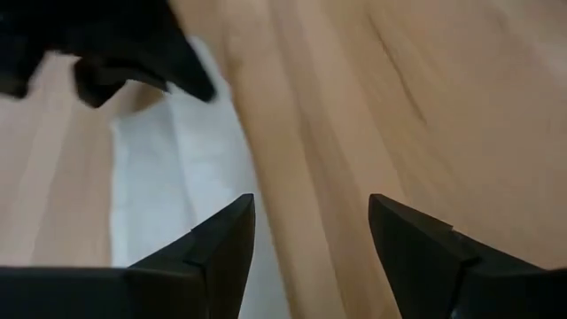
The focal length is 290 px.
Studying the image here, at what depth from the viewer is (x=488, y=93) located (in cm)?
17.5

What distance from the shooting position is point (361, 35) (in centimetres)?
23.1

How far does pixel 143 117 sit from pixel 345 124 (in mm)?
192

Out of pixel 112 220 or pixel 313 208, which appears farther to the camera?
pixel 112 220

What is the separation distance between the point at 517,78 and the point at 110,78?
282 millimetres

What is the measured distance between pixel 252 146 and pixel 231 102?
5.3cm

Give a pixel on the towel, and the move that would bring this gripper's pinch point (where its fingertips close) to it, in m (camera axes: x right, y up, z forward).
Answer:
[164,195], offset (-0.103, -0.006, 0.109)

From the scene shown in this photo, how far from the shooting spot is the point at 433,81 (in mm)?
191

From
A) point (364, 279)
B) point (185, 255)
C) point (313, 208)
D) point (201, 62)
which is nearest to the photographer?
point (185, 255)

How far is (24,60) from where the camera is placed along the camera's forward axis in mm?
168

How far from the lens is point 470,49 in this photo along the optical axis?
0.194m

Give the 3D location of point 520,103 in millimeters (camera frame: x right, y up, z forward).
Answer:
(137, 35, 166)

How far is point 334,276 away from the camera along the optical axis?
0.507 feet

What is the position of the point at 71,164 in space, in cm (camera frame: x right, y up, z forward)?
(-20.6, -0.2, 27.3)

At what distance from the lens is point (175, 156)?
0.765ft

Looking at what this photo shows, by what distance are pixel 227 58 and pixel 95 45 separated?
0.114 meters

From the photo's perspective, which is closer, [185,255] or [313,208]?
[185,255]

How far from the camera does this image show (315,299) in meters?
0.152
